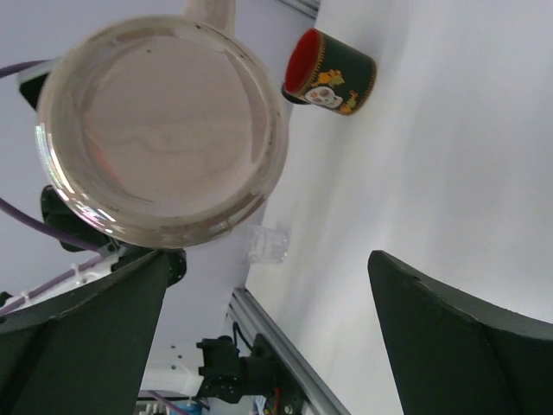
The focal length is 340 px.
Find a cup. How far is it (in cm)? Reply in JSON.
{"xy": [331, 75], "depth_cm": 50.2}
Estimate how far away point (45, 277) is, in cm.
71.6
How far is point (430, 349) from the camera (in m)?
0.09
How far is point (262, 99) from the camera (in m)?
0.12
